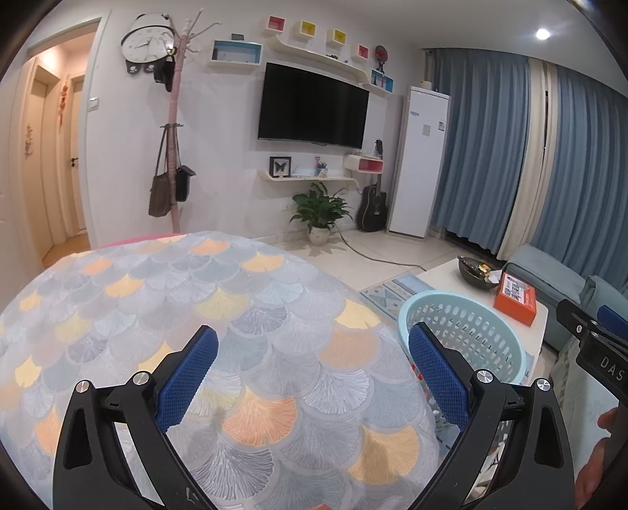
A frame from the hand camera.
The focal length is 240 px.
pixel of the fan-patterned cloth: (251, 314)
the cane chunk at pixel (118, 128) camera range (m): No cane chunk in this image
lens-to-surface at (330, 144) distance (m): 1.9
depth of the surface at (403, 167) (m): 2.3
